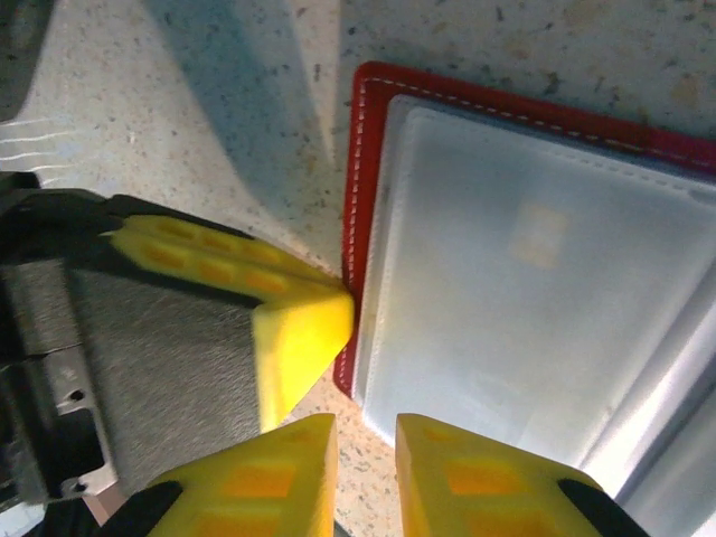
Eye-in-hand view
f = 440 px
> To drag the yellowish square at [543, 232] across to the top pocket at [503, 324], does it go up or down in the image?
down
> Which sideways direction, as seen in the image, moves the gripper away from the top pocket at [503, 324]?
left
> In the frame, are the jaws right or left of the yellowish square at [543, 232]?
left
